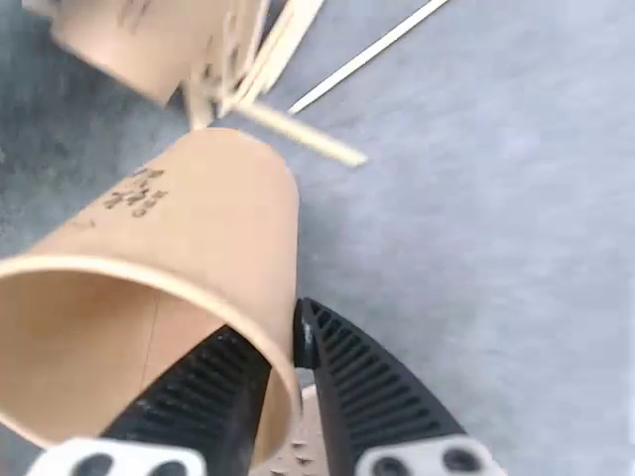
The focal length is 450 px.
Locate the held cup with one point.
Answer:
(168, 287)

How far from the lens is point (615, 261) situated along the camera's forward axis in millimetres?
385

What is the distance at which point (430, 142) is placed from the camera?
309 mm

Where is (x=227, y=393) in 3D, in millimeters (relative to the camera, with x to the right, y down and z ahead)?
(-21, 32, 93)

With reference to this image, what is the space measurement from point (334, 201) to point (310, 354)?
0.607 feet

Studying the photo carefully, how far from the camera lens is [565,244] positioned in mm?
363

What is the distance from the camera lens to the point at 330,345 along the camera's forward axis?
4.38 inches

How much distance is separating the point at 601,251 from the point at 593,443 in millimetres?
183

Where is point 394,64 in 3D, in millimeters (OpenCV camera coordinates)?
(44, -113, 290)

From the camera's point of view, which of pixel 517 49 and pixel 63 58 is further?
pixel 517 49

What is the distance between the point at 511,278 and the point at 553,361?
91 mm

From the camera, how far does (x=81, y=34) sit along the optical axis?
17.9 cm

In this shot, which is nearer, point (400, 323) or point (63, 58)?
point (63, 58)

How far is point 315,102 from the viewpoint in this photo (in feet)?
0.916

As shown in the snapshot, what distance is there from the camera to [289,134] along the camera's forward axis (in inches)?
10.95

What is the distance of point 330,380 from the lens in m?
0.099

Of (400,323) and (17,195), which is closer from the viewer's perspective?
(17,195)

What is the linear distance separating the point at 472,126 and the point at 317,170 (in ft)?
0.390
